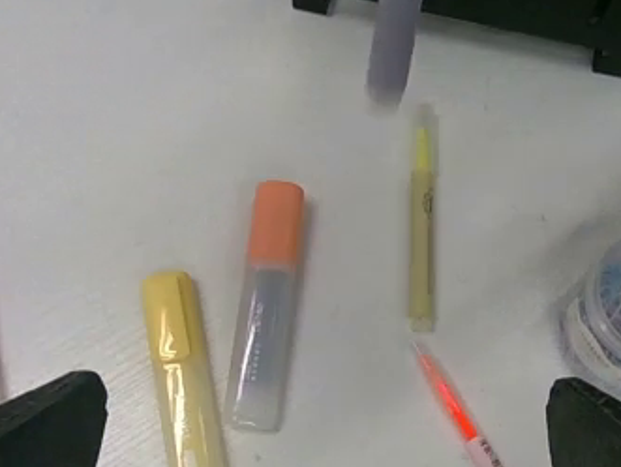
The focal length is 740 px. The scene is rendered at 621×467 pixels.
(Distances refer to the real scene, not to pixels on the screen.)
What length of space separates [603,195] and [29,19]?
1.046ft

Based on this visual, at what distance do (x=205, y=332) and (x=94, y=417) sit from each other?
0.646ft

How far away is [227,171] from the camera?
1.237 ft

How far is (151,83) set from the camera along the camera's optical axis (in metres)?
0.398

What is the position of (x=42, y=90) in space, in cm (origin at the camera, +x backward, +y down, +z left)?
(-39.6, -7.3, 13.9)

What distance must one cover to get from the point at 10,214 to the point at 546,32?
0.286 m

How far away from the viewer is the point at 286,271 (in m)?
0.341

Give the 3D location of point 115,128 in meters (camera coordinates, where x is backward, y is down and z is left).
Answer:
(-0.387, -0.053, 0.099)

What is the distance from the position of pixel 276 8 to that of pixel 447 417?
23.9 cm

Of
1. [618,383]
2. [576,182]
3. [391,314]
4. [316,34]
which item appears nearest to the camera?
[618,383]

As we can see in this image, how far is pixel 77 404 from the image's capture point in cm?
13.7

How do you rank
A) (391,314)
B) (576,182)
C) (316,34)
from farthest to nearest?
(316,34) → (576,182) → (391,314)

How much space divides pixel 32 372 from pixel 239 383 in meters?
0.096

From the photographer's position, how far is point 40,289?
0.352 meters

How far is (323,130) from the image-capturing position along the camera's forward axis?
0.386 meters

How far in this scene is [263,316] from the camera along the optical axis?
33.1 centimetres

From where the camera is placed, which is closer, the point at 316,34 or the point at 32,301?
the point at 32,301

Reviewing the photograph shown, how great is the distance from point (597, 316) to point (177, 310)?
0.182 metres

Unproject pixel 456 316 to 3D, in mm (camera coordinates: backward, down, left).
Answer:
(-346, 40, -70)

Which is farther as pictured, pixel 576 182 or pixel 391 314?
pixel 576 182

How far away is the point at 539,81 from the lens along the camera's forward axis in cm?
39.8

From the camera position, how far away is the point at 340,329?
34.3 cm

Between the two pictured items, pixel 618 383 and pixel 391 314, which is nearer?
pixel 618 383
